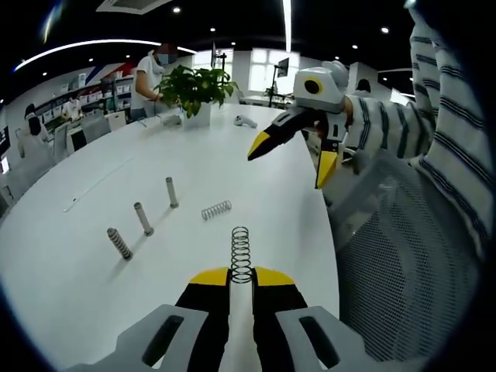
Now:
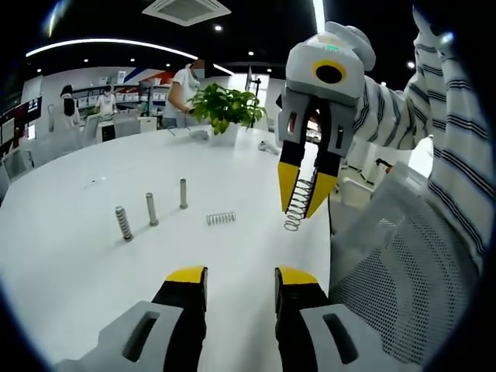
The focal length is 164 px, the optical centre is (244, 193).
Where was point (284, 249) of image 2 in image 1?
[286, 230]
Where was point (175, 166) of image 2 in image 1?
[155, 161]
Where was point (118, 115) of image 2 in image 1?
[85, 118]
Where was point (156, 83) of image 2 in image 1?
[119, 76]
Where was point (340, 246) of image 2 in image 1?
[338, 215]
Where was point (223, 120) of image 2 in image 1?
[194, 101]
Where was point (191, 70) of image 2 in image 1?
[155, 56]
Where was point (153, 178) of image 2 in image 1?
[134, 180]
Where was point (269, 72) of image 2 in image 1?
[233, 45]
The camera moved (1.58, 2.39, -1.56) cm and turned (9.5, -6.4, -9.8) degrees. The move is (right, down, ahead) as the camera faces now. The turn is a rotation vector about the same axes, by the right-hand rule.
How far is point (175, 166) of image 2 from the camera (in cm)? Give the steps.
Match in image 1: (155, 161)
Lens distortion: too large to triangulate
Estimated depth ≈ 48.8 cm
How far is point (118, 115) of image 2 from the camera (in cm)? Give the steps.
Match in image 1: (85, 118)
Lens distortion: too large to triangulate
Estimated depth ≈ 160.8 cm
